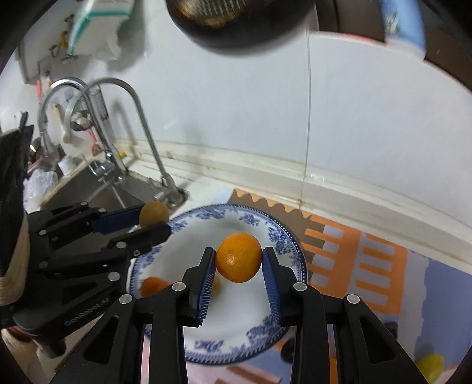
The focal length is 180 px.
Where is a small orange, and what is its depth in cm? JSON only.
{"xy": [238, 260], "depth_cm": 10.6}
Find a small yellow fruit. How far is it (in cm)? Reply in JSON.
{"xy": [155, 212], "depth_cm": 14.4}
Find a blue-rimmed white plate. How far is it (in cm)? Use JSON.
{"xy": [239, 327], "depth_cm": 15.2}
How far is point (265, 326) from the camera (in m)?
0.146
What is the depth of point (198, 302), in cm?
6.8
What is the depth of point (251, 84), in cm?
20.9
